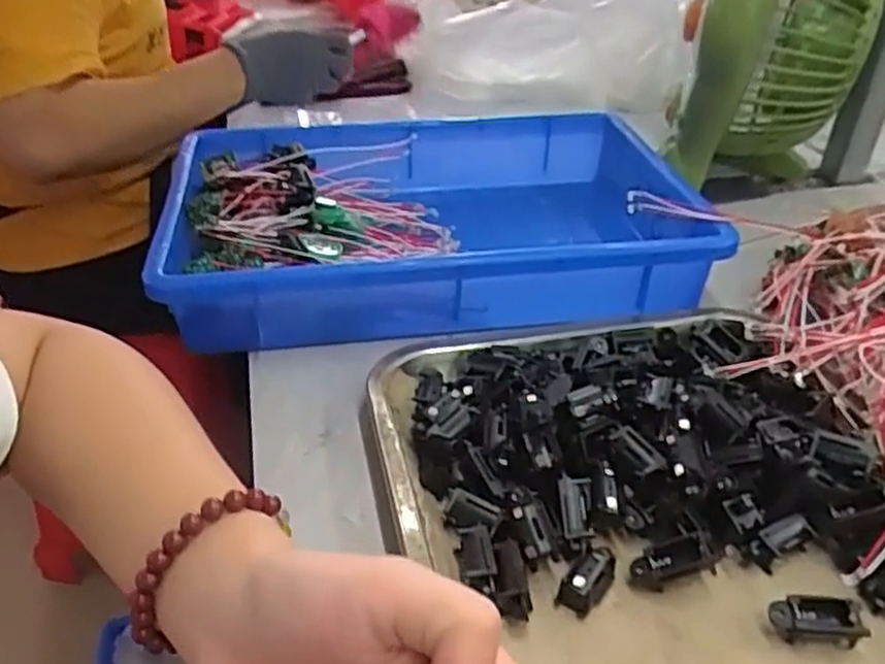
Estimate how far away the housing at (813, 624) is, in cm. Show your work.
Edges: (769, 621), (867, 628)
Physical size ~ 4.0 cm
Apparent size = sqrt((867 - 769)**2 + (628 - 621)**2) = 98 px
Focal length ~ 750 px
Distance = focal length * physical size / apparent size = 750 * 4.0 / 98 = 30.6 cm
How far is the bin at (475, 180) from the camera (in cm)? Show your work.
Edges: (145, 261), (739, 234)
Physical size ~ 44.4 cm
Apparent size = sqrt((739 - 145)**2 + (261 - 234)**2) = 595 px
Distance = focal length * physical size / apparent size = 750 * 44.4 / 595 = 56.0 cm
